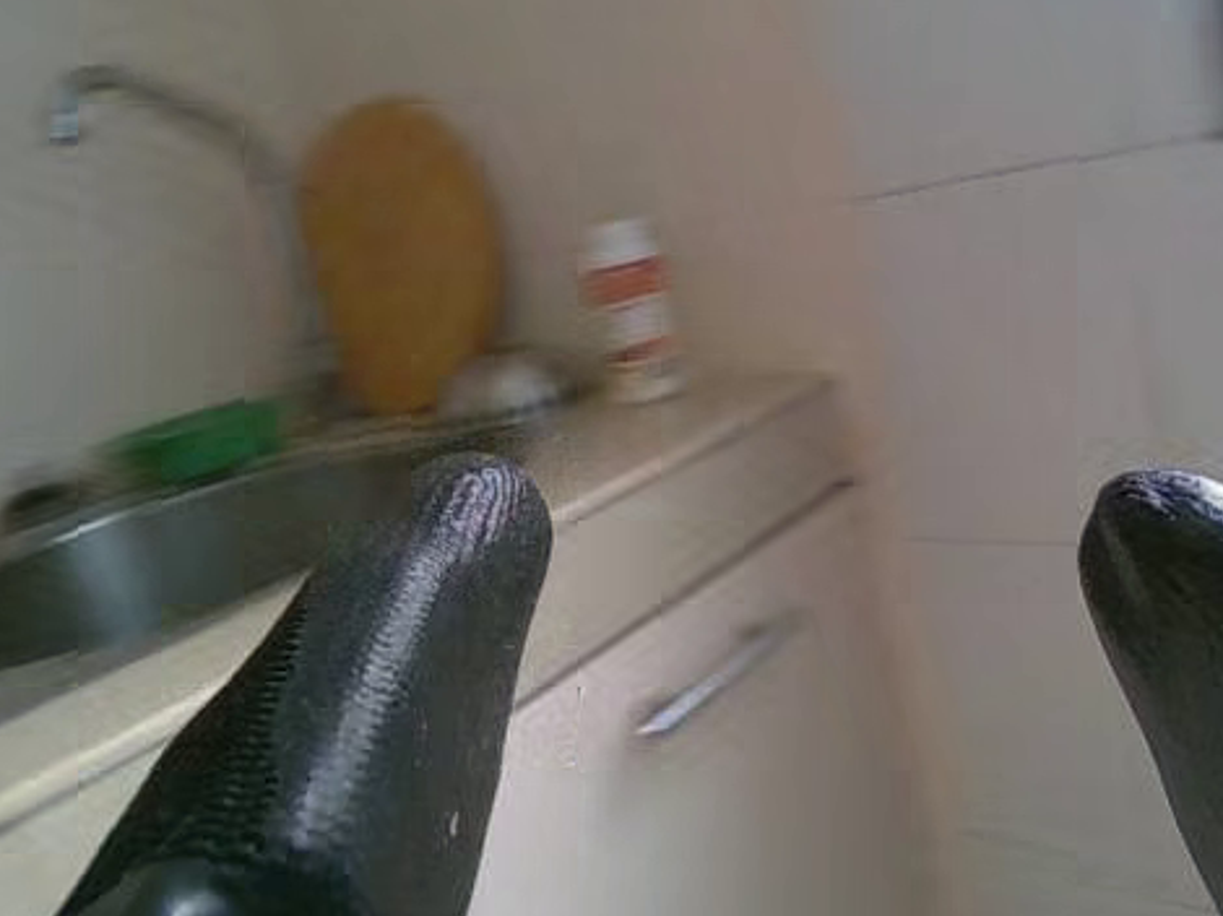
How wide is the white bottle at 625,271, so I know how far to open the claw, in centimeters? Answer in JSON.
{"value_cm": 5.3}

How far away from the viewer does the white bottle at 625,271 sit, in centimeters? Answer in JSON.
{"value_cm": 76.3}

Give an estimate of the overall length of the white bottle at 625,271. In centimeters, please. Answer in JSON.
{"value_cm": 13.0}

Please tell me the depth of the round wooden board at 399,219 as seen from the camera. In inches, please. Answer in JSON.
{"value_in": 35.5}

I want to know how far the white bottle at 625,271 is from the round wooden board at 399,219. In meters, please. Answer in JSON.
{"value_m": 0.259}

